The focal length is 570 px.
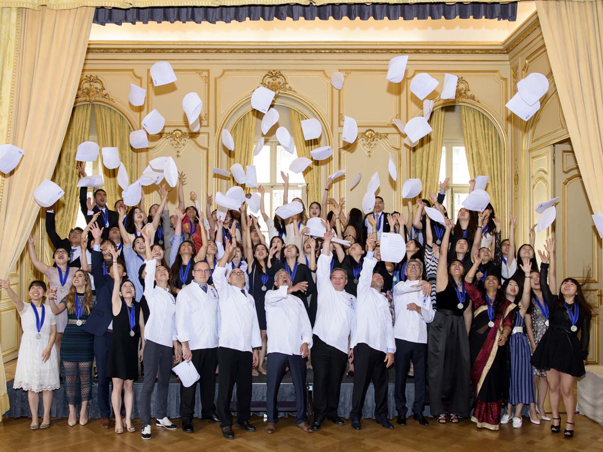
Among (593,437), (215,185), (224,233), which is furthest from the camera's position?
(215,185)

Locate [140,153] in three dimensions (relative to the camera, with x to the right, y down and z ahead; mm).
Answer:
(-2346, -1063, 8319)

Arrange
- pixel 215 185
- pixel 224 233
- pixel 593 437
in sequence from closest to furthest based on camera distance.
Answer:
pixel 593 437, pixel 224 233, pixel 215 185

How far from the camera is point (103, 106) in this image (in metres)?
8.41

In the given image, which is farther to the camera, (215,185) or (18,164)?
(215,185)

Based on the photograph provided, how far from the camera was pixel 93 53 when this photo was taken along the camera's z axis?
8.25 m

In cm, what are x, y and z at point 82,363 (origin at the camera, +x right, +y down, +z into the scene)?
(-190, 120, 496)

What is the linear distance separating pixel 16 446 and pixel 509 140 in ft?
23.3

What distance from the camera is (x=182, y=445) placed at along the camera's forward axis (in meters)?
4.52

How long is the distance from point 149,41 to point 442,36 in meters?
4.24

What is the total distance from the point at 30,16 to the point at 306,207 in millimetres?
4515

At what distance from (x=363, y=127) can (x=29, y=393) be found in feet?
18.0

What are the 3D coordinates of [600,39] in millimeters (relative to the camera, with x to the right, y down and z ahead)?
(2563, -1597, 4905)

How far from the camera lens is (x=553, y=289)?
17.3 feet

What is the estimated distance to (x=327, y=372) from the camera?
499 centimetres

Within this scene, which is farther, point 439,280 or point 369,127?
point 369,127

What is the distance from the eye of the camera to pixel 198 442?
4.59 m

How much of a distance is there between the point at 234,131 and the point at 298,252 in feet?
10.5

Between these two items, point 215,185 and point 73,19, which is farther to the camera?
point 215,185

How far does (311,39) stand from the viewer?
8.35 meters

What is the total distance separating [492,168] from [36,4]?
619 centimetres

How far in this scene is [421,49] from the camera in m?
8.19

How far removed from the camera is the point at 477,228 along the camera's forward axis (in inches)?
236
